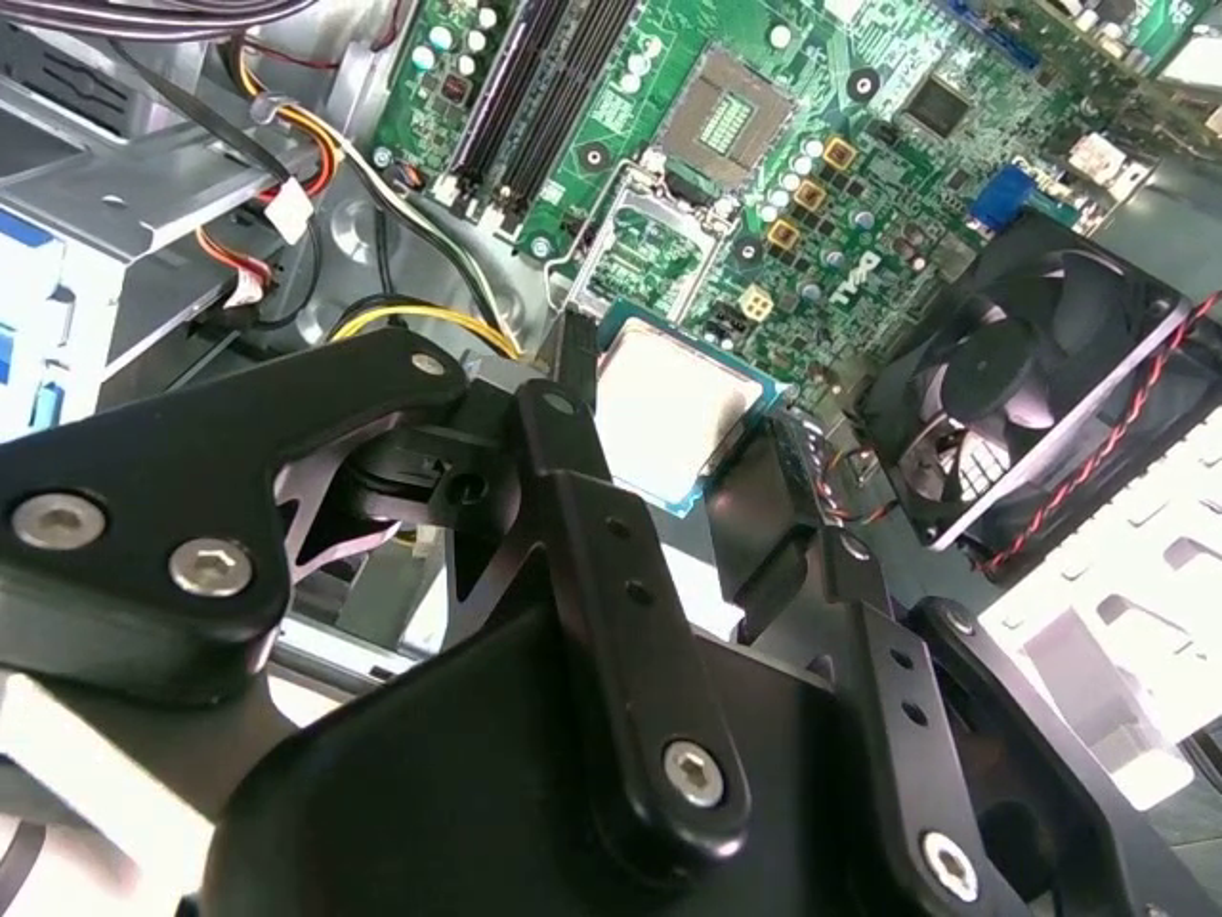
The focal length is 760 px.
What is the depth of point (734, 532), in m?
0.14
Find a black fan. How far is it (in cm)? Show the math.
Pixel: (1020, 373)
Opposite edges: (905, 507), (1116, 261)
Size in pixels = sqrt((1116 - 905)^2 + (507 - 261)^2) = 324 px
True size: about 9.2 cm
Depth = focal length * true size / size in pixels = 760 * 9.2 / 324 = 21.6 cm
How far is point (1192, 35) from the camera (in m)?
0.27
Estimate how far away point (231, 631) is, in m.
0.06
